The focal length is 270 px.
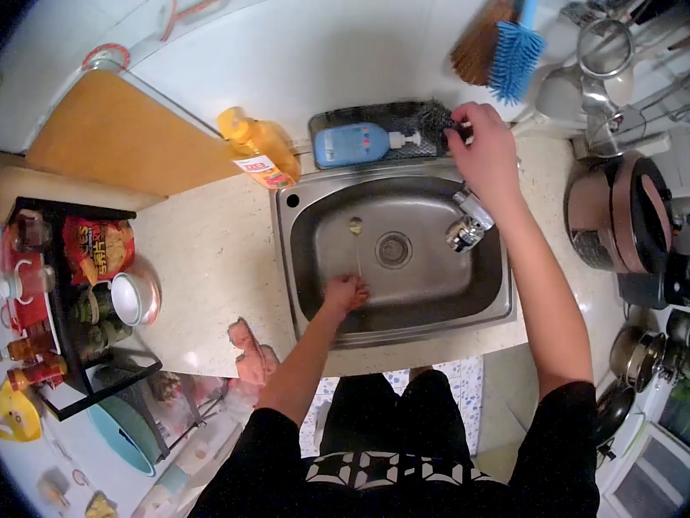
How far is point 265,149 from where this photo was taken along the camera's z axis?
46.0cm

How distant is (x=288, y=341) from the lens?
23.92 inches

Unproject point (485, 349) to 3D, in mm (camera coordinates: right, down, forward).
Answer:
(346, 229, 570)

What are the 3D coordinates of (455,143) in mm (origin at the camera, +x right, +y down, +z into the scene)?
(139, -146, 293)

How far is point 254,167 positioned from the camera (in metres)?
0.450

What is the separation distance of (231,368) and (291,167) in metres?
0.532

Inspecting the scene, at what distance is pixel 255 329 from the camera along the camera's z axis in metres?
0.620

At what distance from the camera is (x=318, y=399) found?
142.8 cm

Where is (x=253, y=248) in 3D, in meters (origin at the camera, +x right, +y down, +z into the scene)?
(-0.218, -0.023, 0.608)

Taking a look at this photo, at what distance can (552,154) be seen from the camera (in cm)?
51.0

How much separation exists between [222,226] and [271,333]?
0.294 m

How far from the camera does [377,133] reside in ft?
1.389

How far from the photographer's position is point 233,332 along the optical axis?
2.003ft

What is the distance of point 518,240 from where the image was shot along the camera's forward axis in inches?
10.03
